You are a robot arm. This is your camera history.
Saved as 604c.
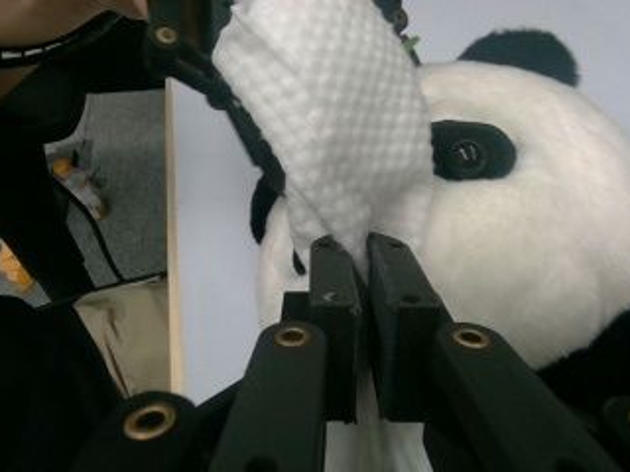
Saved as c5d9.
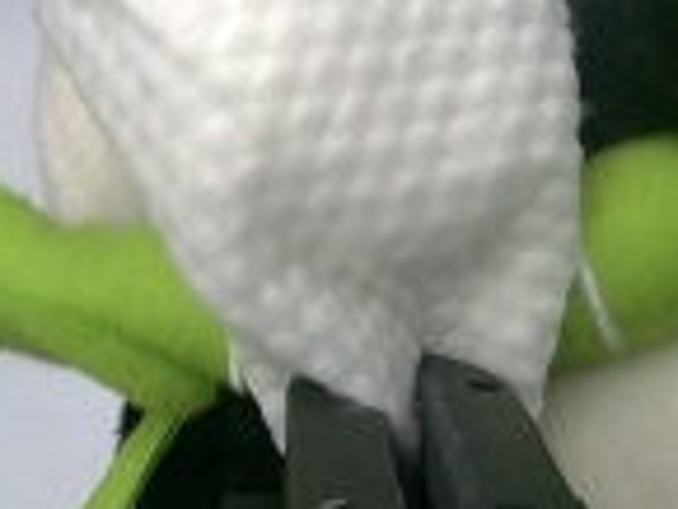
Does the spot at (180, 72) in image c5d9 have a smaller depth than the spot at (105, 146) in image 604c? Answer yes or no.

yes

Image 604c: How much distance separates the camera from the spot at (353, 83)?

9.4 cm

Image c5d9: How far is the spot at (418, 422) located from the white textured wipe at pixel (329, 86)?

3.7 cm

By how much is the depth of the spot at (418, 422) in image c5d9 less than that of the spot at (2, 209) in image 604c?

30.4 cm

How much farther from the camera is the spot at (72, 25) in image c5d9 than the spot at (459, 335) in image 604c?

3.3 cm

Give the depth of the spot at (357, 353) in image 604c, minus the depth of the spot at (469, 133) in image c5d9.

-2.2 cm

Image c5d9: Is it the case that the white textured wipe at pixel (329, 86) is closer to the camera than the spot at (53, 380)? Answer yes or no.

yes

